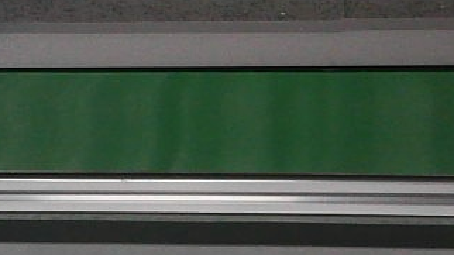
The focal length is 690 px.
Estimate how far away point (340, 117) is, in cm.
41.8
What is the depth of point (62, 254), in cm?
41.2
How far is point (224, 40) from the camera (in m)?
0.690
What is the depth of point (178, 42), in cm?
69.2
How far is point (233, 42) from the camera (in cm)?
69.0
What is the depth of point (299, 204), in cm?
36.3
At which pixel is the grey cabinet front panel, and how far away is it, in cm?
(378, 44), 67.9 cm
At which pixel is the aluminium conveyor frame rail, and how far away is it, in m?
(341, 197), 0.360 m
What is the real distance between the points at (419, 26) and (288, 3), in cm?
13.2
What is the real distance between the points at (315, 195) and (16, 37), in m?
0.440
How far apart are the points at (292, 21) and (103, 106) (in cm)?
28.8
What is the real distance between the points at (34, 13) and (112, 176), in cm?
35.7
